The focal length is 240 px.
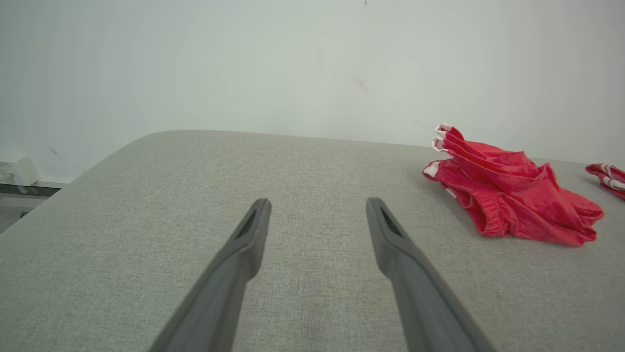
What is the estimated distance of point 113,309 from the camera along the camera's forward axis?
16.7 cm

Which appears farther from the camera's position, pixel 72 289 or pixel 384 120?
pixel 384 120

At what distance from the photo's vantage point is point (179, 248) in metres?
0.21

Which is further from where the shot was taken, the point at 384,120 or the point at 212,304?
the point at 384,120

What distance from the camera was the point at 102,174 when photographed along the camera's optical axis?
0.32 metres

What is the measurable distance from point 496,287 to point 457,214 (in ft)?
0.28

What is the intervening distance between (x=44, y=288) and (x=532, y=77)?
911 millimetres

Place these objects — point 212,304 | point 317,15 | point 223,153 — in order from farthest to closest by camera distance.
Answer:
1. point 317,15
2. point 223,153
3. point 212,304

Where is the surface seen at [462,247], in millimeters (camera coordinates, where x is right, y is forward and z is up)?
(147, 228, -77)

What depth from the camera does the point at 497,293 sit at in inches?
7.61

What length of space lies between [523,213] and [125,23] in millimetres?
780

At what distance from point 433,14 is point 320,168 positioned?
1.462ft

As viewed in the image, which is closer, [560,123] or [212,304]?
[212,304]

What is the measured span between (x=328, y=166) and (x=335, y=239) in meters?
0.13

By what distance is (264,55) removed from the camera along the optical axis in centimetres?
54.1

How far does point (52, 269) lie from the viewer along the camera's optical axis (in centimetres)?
19.1

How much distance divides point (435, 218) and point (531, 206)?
92 mm

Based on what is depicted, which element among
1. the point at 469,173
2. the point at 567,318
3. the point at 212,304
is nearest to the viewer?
the point at 212,304

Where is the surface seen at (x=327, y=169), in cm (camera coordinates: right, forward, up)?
(2.4, 33.1, -0.2)

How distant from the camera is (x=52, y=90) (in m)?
0.60

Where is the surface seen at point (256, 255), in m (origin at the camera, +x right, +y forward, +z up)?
(-0.018, 0.080, -0.029)

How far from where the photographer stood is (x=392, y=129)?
0.63 meters

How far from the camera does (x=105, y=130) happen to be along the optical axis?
2.144ft
